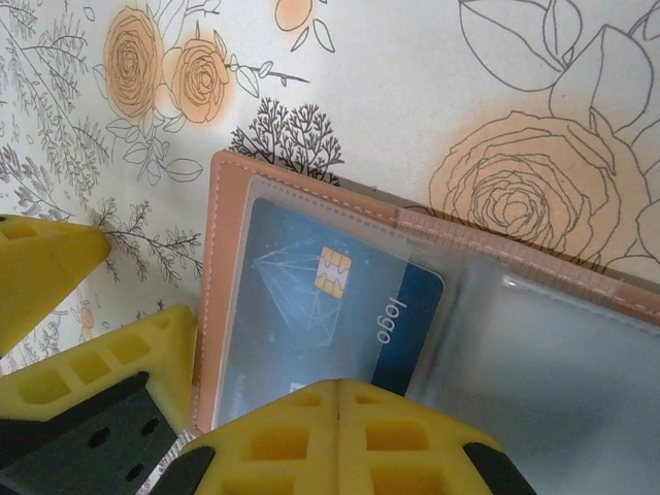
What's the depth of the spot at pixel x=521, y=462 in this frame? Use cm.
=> 8.6cm.
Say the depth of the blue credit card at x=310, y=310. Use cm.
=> 10.5cm.
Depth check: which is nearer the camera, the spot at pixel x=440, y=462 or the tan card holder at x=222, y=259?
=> The spot at pixel x=440, y=462.
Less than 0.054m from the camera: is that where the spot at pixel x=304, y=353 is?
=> No.
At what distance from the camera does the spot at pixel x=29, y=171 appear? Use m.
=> 0.221m.
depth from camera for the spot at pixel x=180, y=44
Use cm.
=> 13.4cm.
